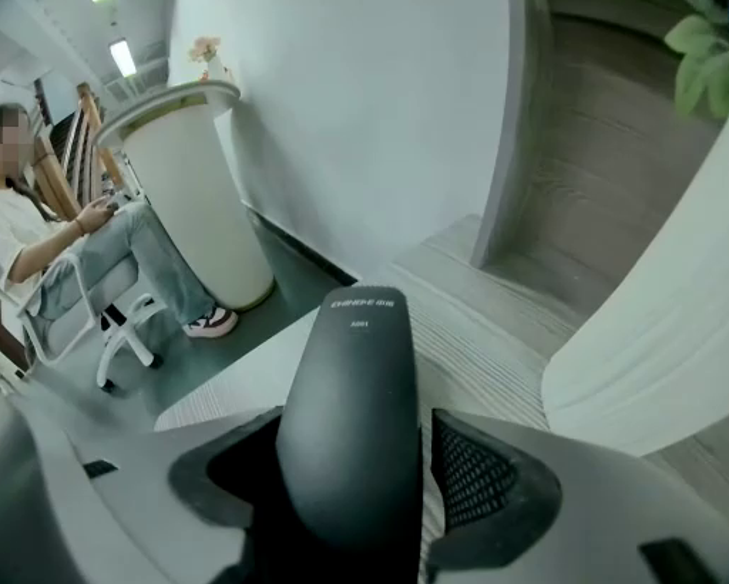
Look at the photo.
<question>Depth reading at the black telephone handset?</question>
<answer>Its depth is about 8 centimeters.</answer>
<question>Checking: how far is the spot at pixel 436,217 from my camera right now?</question>
<answer>37 centimeters.</answer>
